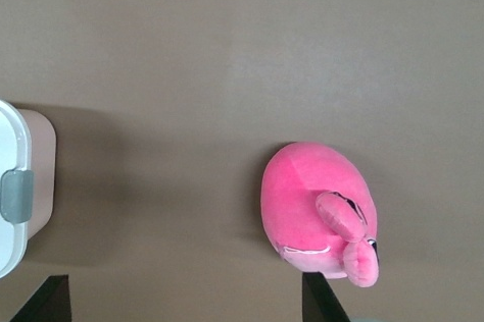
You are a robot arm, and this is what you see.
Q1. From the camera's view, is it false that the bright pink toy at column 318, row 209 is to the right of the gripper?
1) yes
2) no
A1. 2)

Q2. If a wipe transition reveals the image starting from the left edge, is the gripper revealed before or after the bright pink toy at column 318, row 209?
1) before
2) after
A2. 1)

